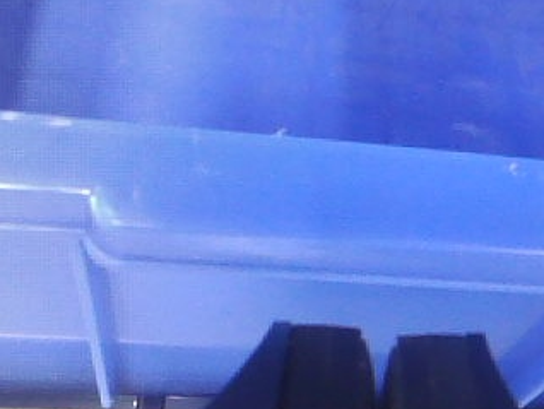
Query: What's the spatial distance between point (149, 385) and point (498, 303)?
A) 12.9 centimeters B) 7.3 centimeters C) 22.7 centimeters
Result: A
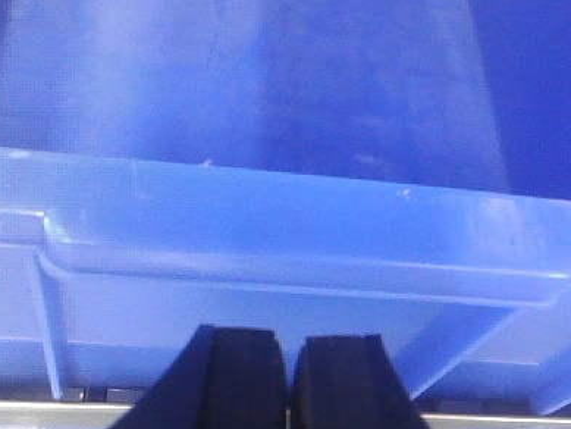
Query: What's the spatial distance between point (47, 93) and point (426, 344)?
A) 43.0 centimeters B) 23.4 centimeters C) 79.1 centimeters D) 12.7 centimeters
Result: B
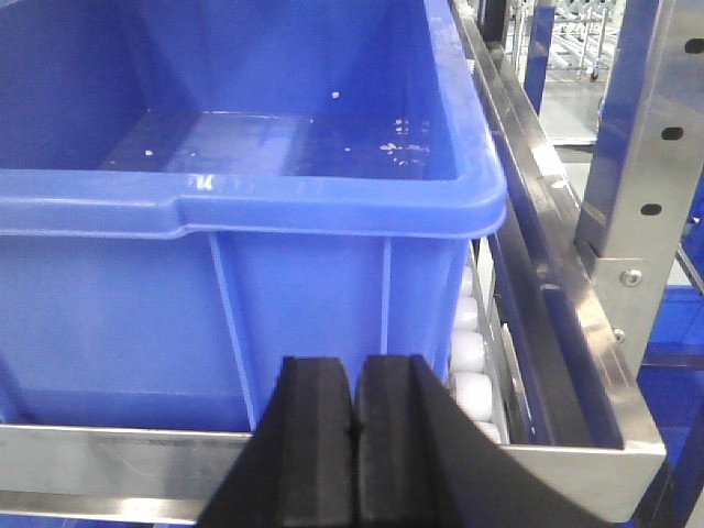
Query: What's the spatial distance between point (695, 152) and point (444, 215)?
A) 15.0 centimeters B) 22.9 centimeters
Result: B
